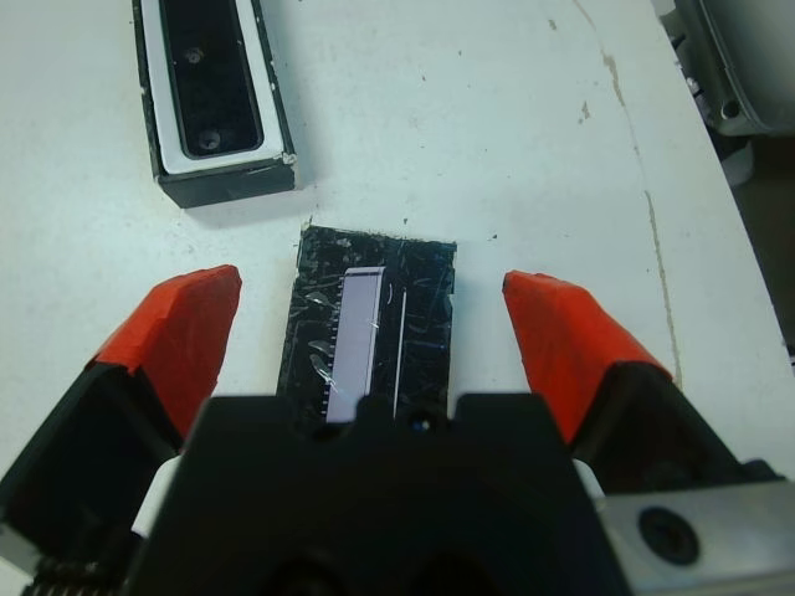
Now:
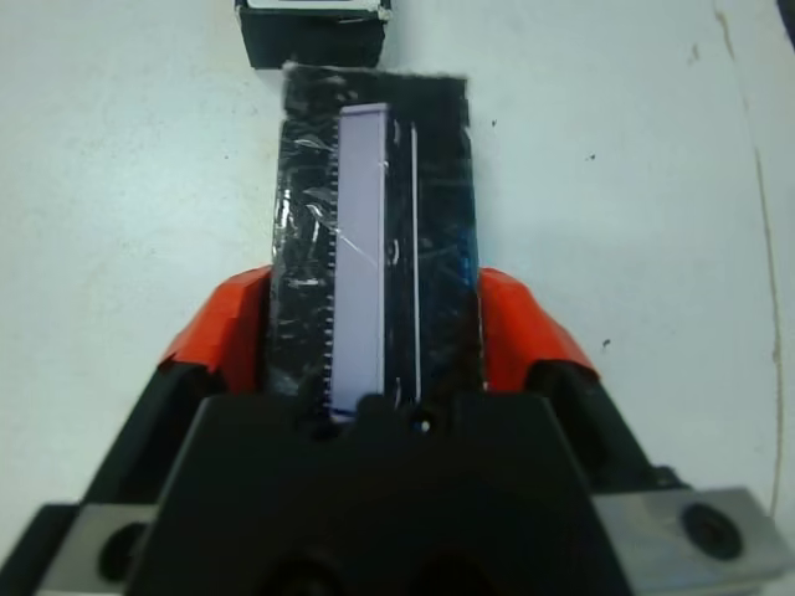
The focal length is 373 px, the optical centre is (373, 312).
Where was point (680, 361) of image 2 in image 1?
hidden
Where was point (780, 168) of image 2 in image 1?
[674, 207]
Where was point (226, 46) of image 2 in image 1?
[156, 191]
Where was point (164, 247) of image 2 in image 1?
hidden
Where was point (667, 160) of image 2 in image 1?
[564, 226]
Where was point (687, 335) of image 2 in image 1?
hidden
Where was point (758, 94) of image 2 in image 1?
[649, 137]
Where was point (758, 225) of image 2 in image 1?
[654, 269]
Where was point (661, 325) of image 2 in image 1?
hidden
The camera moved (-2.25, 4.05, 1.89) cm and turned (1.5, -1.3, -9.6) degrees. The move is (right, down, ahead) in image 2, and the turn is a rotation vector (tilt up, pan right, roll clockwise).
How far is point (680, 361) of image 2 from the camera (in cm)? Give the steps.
In image 1: hidden, so can't triangulate
Depth by eye: about 12.9 cm
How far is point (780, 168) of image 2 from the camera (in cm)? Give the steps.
In image 1: (674, 207)
Lens distortion: too large to triangulate
Depth by eye: about 14.9 cm
